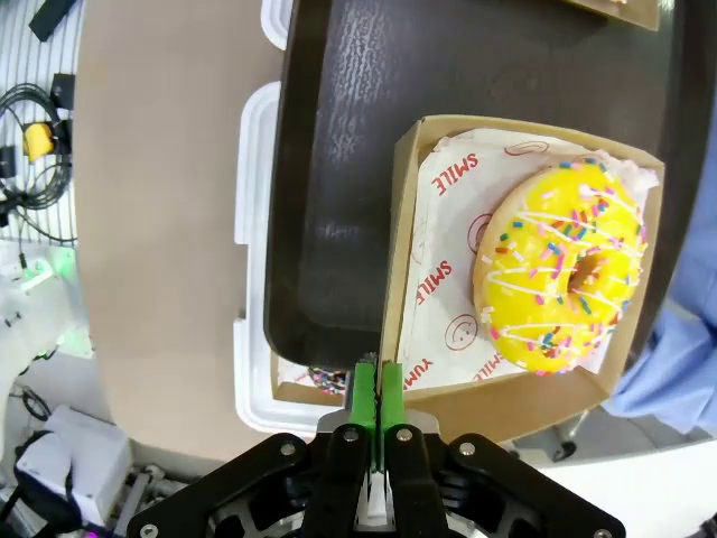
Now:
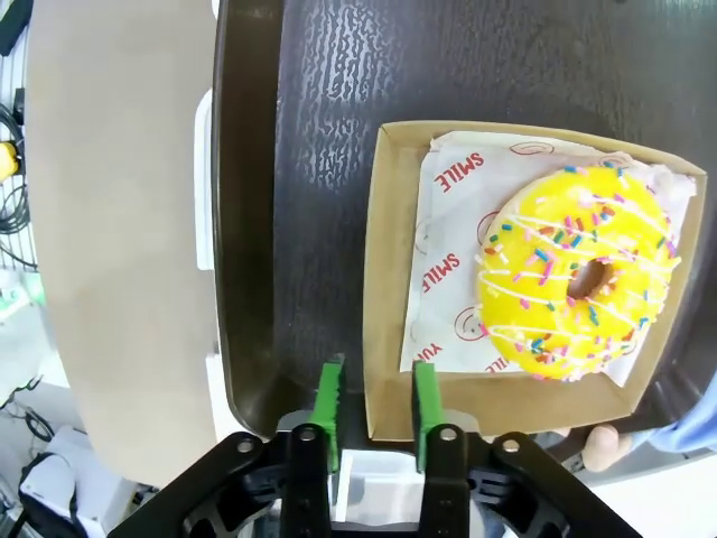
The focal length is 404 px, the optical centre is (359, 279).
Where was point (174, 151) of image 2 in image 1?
[217, 141]
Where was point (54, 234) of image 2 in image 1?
[96, 208]
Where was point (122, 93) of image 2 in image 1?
[172, 87]
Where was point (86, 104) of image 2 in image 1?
[137, 94]
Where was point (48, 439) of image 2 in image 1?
[45, 419]
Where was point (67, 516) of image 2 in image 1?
[62, 493]
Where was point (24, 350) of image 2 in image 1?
[47, 318]
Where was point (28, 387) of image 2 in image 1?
[45, 356]
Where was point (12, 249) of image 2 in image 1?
[39, 224]
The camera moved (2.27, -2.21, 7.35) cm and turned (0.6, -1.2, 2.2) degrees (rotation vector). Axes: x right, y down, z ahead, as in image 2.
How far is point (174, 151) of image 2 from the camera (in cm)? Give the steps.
Same point in image 1: (217, 141)
Lens distortion: too large to triangulate
Estimated depth ~ 34.6 cm
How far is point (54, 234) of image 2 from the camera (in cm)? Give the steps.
Same point in image 1: (96, 208)
Lens distortion: too large to triangulate
Estimated depth ~ 37.2 cm
